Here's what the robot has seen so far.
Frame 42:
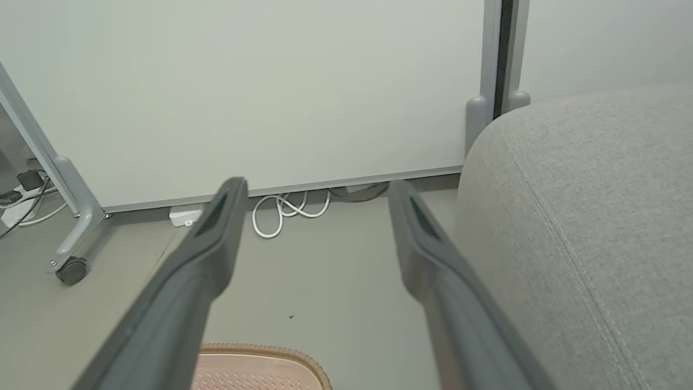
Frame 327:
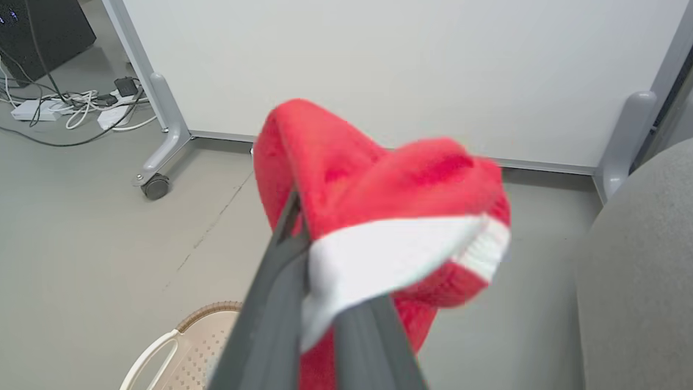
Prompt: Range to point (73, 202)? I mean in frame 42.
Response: Around 89.4 centimetres.

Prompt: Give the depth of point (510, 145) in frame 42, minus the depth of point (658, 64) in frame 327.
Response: -12.4 centimetres.

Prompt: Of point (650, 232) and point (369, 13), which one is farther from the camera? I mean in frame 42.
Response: Point (369, 13).

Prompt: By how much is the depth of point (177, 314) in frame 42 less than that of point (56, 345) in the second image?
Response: 52.5 centimetres.

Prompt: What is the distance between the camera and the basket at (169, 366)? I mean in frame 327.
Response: Around 43.1 centimetres.

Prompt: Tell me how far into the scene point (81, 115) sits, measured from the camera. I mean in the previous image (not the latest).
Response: Around 72.8 centimetres.

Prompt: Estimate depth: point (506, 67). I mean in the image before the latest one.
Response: Around 68.1 centimetres.

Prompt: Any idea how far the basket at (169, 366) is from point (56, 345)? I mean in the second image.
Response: Around 33.6 centimetres.

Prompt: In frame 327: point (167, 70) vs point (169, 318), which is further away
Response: Point (167, 70).

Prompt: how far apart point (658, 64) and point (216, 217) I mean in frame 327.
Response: Around 82.6 centimetres.

